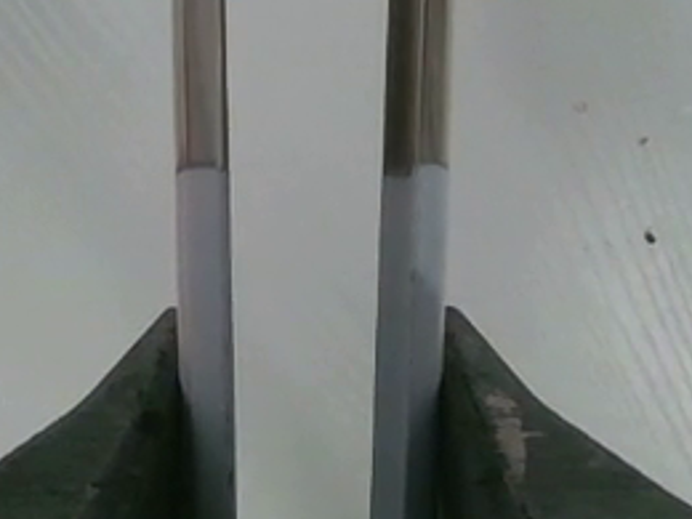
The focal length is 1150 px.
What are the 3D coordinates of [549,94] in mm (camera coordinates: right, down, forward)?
(43, -35, 242)

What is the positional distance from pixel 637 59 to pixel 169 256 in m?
0.122

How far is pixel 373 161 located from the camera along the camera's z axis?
259 mm

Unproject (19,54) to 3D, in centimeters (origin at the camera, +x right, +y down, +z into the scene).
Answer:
(-7.2, -4.5, 24.9)

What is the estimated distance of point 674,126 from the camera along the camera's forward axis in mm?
244

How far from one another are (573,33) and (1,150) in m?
0.134

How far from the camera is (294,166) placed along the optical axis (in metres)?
0.262

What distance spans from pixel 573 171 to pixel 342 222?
0.181 feet

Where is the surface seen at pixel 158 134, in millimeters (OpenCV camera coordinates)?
(-43, -29, 260)

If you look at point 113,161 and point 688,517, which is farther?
point 113,161

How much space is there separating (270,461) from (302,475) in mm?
11

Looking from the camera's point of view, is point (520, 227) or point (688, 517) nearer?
point (688, 517)

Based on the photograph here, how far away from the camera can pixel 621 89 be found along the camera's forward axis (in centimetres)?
23.9

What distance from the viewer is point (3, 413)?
1.107ft

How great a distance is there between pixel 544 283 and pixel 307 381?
7.3cm

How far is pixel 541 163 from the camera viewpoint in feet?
0.834

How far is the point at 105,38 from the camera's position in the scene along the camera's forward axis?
0.243 m

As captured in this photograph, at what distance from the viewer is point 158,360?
4.67 inches

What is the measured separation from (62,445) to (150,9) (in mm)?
157

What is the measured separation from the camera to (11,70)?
0.252 m
